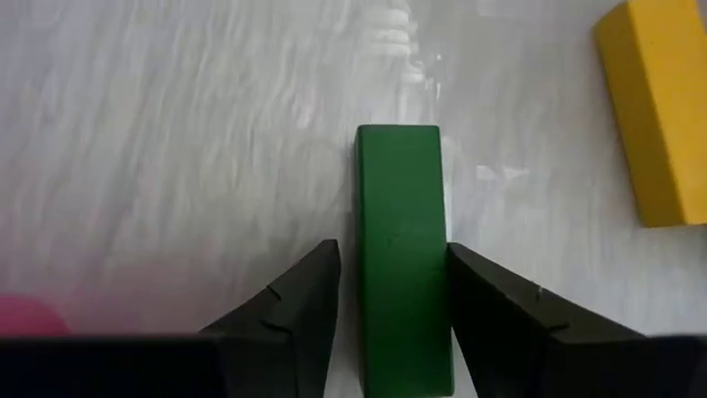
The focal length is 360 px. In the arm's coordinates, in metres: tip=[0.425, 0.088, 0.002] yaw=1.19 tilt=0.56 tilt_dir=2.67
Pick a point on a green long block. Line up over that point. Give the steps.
Green long block: at (400, 250)
Where the gripper would land: (386, 260)
Gap right in the image: about 0.001 m
Gap up in the image: about 0.002 m
Image right, in the arm's axes = (cos(yaw), sin(yaw)) = (cos(1.19), sin(1.19)) = (0.372, 0.928)
Image up, in the arm's axes = (-sin(yaw), cos(yaw)) = (-0.928, 0.372)
Move = gap right * image right + gap up * image up = 0.001 * (0.372, 0.928) + 0.002 * (-0.928, 0.372) = (-0.001, 0.002) m
Goal = tip + move = (0.425, 0.088) + (-0.001, 0.002) = (0.424, 0.090) m
Length of the move = sqrt((-0.001)^2 + 0.002^2) = 0.002 m
Lined up before the move (within 0.02 m)? 0.002 < 0.02, so yes
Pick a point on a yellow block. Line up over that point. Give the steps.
Yellow block: at (660, 121)
Where the gripper would land: (386, 260)
Gap right in the image: about 0.085 m
Gap up in the image: about 0.041 m
Image right, in the arm's axes = (cos(yaw), sin(yaw)) = (cos(1.19), sin(1.19)) = (0.372, 0.928)
Image up, in the arm's axes = (-sin(yaw), cos(yaw)) = (-0.928, 0.372)
Move = gap right * image right + gap up * image up = 0.085 * (0.372, 0.928) + 0.041 * (-0.928, 0.372) = (-0.006, 0.094) m
Goal = tip + move = (0.425, 0.088) + (-0.006, 0.094) = (0.419, 0.182) m
Length of the move = sqrt((-0.006)^2 + 0.094^2) = 0.094 m
Lined up before the move (within 0.02 m)? 0.094 >= 0.02, so no
